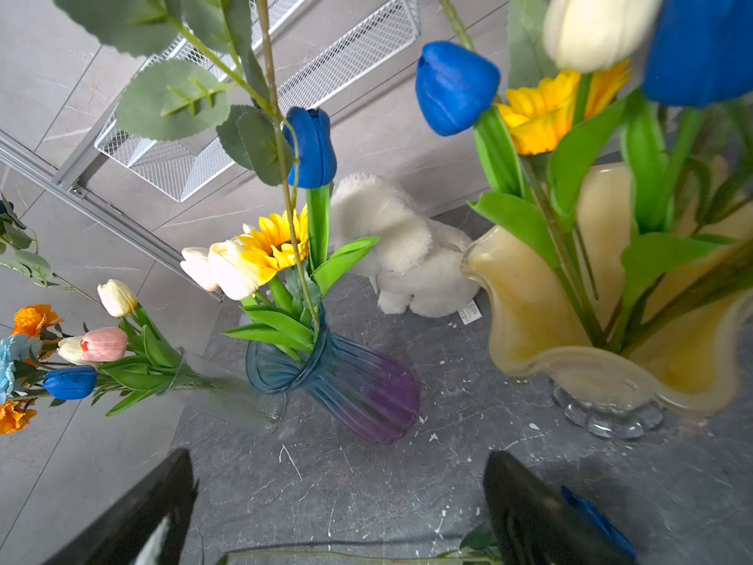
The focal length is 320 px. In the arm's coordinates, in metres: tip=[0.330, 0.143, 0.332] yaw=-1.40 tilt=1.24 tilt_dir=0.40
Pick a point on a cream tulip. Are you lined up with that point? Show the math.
Cream tulip: pixel (595, 32)
Going straight down, the gripper lands at: (531, 540)
Gap right in the picture ≈ 0.111 m
Gap up in the picture ≈ 0.107 m
Picture right, in the arm's axes = (cos(yaw), sin(yaw)) = (cos(-1.40), sin(-1.40)) = (0.170, -0.985)
Picture up, in the arm's axes = (-sin(yaw), cos(yaw)) = (0.985, 0.170)
Move = gap right * picture right + gap up * picture up = 0.111 * (0.170, -0.985) + 0.107 * (0.985, 0.170) = (0.124, -0.091) m
New position = tip + move = (0.330, 0.143) + (0.124, -0.091) = (0.454, 0.052) m
Length of the move = sqrt(0.124^2 + (-0.091)^2) = 0.154 m
Lined up (within 0.02 m)? 0.154 >= 0.02, so no
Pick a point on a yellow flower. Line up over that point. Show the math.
Yellow flower: pixel (538, 114)
Going straight down, the gripper lands at: (531, 540)
Gap right in the picture ≈ 0.102 m
Gap up in the picture ≈ 0.152 m
Picture right, in the arm's axes = (cos(yaw), sin(yaw)) = (cos(-1.40), sin(-1.40)) = (0.170, -0.985)
Picture up, in the arm's axes = (-sin(yaw), cos(yaw)) = (0.985, 0.170)
Move = gap right * picture right + gap up * picture up = 0.102 * (0.170, -0.985) + 0.152 * (0.985, 0.170) = (0.167, -0.075) m
New position = tip + move = (0.330, 0.143) + (0.167, -0.075) = (0.497, 0.068) m
Length of the move = sqrt(0.167^2 + (-0.075)^2) = 0.183 m
Lined up to begin with (within 0.02 m)? 0.183 >= 0.02, so no
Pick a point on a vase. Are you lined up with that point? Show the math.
Vase: pixel (359, 383)
Going straight down, the gripper lands at: (531, 540)
Gap right in the picture ≈ -0.109 m
Gap up in the picture ≈ 0.120 m
Picture right, in the arm's axes = (cos(yaw), sin(yaw)) = (cos(-1.40), sin(-1.40)) = (0.170, -0.985)
Picture up, in the arm's axes = (-sin(yaw), cos(yaw)) = (0.985, 0.170)
Move = gap right * picture right + gap up * picture up = -0.109 * (0.170, -0.985) + 0.120 * (0.985, 0.170) = (0.100, 0.128) m
New position = tip + move = (0.330, 0.143) + (0.100, 0.128) = (0.430, 0.271) m
Length of the move = sqrt(0.100^2 + 0.128^2) = 0.162 m
Lined up (within 0.02 m)? 0.162 >= 0.02, so no
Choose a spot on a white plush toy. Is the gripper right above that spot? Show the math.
White plush toy: pixel (410, 265)
Going straight down, the gripper lands at: (531, 540)
Gap right in the picture ≈ -0.023 m
Gap up in the picture ≈ 0.213 m
Picture right, in the arm's axes = (cos(yaw), sin(yaw)) = (cos(-1.40), sin(-1.40)) = (0.170, -0.985)
Picture up, in the arm's axes = (-sin(yaw), cos(yaw)) = (0.985, 0.170)
Move = gap right * picture right + gap up * picture up = -0.023 * (0.170, -0.985) + 0.213 * (0.985, 0.170) = (0.206, 0.059) m
New position = tip + move = (0.330, 0.143) + (0.206, 0.059) = (0.536, 0.202) m
Length of the move = sqrt(0.206^2 + 0.059^2) = 0.214 m
Lined up (within 0.02 m)? 0.214 >= 0.02, so no
